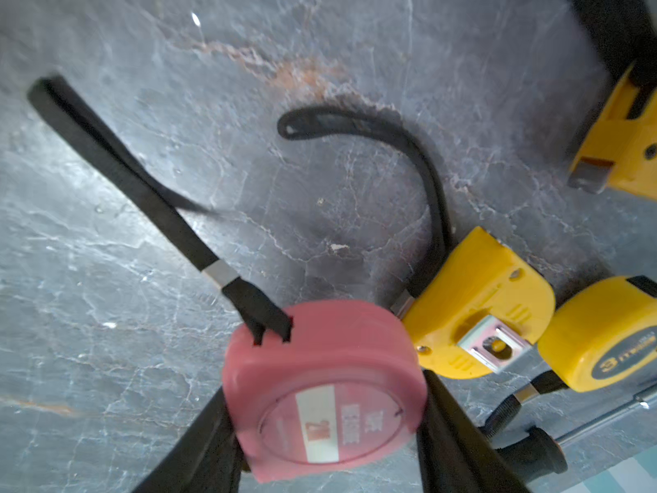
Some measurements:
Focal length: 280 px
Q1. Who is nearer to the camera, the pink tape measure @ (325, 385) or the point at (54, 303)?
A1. pink tape measure @ (325, 385)

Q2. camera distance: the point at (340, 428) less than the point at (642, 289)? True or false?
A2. true

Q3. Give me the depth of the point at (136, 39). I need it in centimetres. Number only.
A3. 7.2

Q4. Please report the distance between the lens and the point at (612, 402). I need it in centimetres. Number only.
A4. 21.1

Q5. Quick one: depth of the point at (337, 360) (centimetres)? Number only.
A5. 6.7

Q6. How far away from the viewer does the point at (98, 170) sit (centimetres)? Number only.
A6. 8.4

